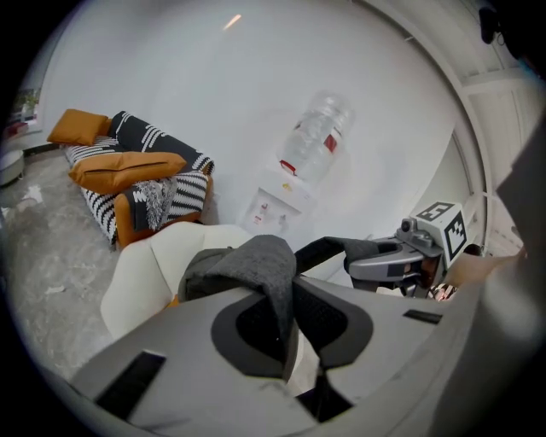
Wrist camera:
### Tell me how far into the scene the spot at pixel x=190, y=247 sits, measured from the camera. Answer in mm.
Roughly 487 mm.

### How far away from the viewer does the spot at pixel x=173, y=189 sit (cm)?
Roughly 49.3 cm.

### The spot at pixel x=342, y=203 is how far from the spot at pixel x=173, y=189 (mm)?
Roughly 1045 mm.

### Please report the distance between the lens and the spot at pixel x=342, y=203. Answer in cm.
Roughly 90.1 cm.

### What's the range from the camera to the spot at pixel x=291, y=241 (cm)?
Roughly 104.4 cm.

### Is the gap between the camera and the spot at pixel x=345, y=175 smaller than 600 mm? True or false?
False.

